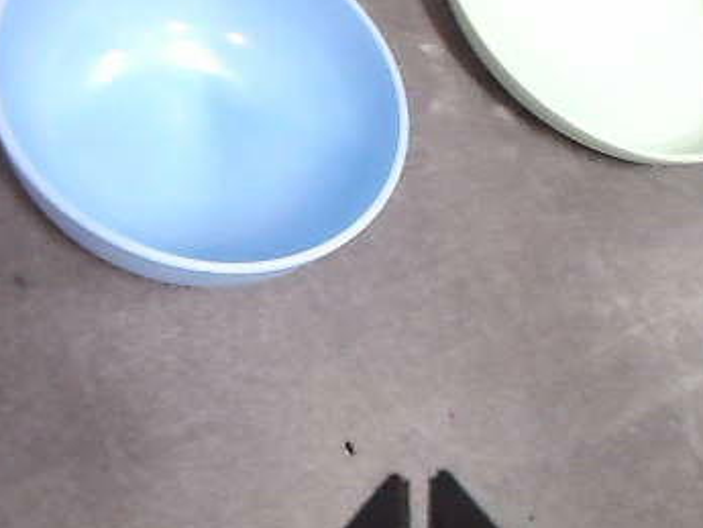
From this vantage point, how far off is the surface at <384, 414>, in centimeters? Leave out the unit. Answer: 33.9
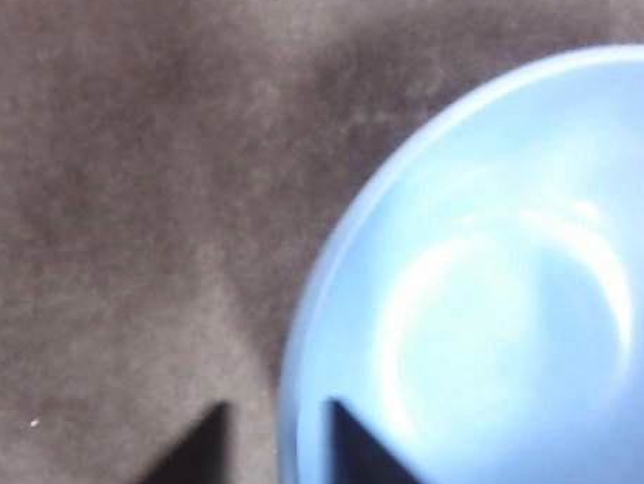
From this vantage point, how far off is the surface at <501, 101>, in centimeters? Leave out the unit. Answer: 11.5
